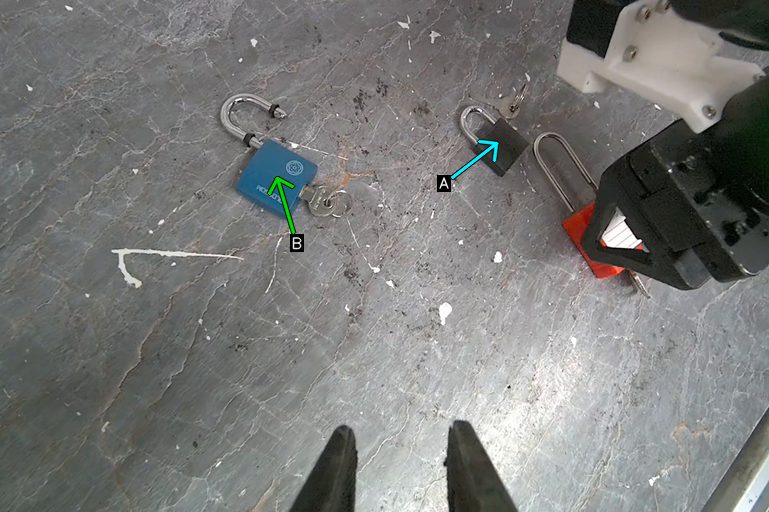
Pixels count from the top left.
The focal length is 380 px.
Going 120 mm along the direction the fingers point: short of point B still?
yes

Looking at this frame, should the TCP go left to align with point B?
yes

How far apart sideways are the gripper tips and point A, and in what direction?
right by 70 mm

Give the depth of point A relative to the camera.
265 mm

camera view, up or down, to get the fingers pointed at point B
up

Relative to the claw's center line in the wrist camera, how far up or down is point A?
up by 24 mm

